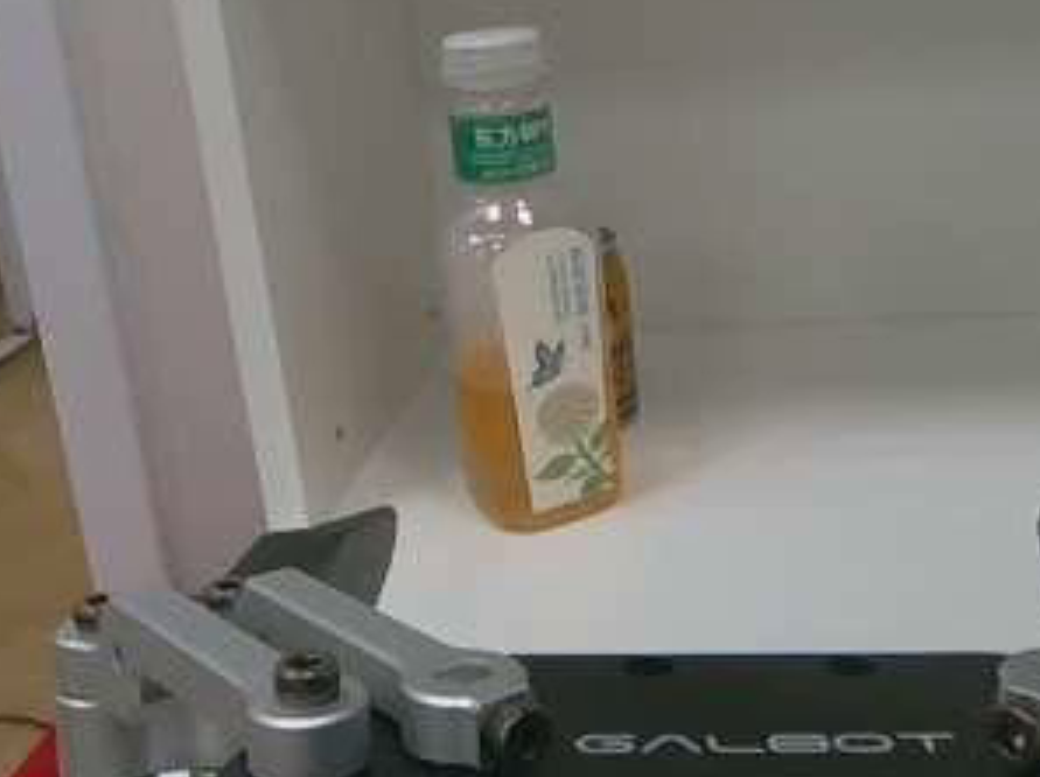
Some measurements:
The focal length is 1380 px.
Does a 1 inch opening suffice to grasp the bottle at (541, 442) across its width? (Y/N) N
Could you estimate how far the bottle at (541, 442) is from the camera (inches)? 22.1 inches
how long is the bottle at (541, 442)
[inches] 8.1 inches
